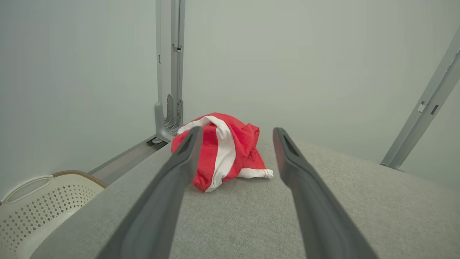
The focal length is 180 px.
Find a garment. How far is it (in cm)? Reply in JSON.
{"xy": [222, 151], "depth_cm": 28.5}
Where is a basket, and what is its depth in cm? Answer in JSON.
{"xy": [43, 205], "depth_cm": 51.3}
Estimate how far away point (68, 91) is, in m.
0.49
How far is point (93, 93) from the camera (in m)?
0.55
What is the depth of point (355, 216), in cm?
26.7
